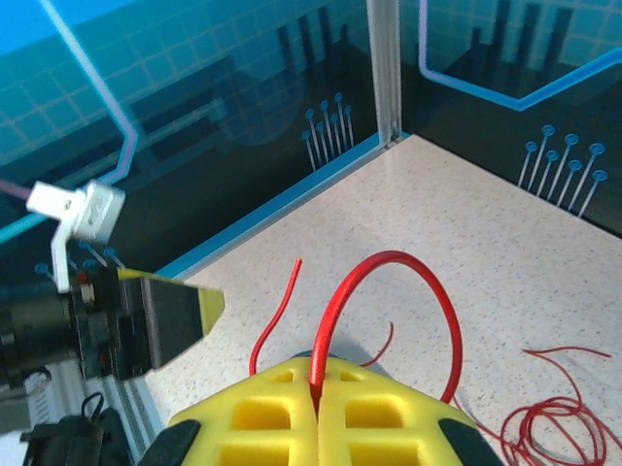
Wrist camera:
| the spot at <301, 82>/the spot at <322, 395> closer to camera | spot at <322, 395> |
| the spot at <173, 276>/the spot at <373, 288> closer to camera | spot at <373, 288> |
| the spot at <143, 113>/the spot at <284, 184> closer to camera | spot at <143, 113> |
